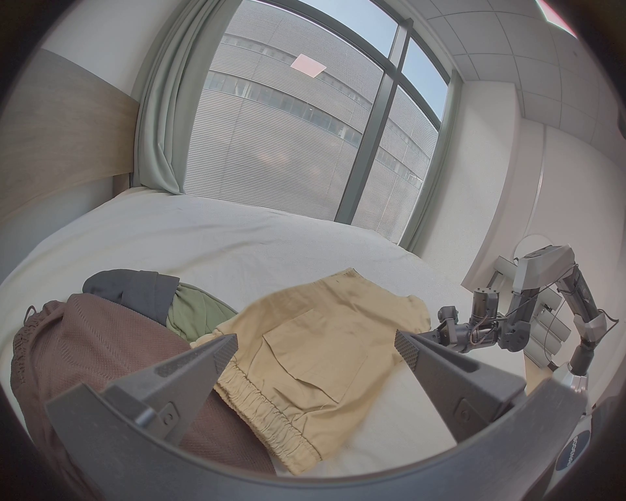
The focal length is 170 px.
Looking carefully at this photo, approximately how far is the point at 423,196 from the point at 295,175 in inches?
60.81

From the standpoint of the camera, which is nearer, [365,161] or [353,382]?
[353,382]

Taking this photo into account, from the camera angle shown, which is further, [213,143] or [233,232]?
[213,143]

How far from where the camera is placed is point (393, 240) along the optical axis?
1.965 meters

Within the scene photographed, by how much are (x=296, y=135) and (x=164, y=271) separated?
3.903 feet

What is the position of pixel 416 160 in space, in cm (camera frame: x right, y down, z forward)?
(118.6, -103.6, 160.6)

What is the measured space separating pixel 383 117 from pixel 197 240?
1607 millimetres

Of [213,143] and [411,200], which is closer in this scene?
[213,143]

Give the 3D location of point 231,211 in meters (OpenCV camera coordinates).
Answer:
(-0.396, -0.191, 0.759)

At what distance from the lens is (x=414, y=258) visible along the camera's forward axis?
1.130 meters

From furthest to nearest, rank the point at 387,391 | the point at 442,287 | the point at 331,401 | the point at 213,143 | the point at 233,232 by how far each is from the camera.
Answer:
the point at 213,143
the point at 442,287
the point at 233,232
the point at 387,391
the point at 331,401

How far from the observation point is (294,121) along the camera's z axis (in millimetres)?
999

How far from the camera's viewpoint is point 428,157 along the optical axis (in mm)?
1673

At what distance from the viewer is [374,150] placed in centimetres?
125.6

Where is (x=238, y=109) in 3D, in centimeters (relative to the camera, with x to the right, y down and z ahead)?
(-45.8, -88.1, 80.2)

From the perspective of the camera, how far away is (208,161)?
2.846 feet

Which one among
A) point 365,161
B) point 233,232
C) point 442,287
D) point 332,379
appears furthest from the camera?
point 365,161

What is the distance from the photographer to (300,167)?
1188 mm

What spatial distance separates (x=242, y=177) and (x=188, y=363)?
118.4 centimetres

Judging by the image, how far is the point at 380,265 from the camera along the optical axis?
70.9cm

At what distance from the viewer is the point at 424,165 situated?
1.694 meters

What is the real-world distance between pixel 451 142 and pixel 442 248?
4.379 feet

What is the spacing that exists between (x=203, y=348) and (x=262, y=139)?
1228mm
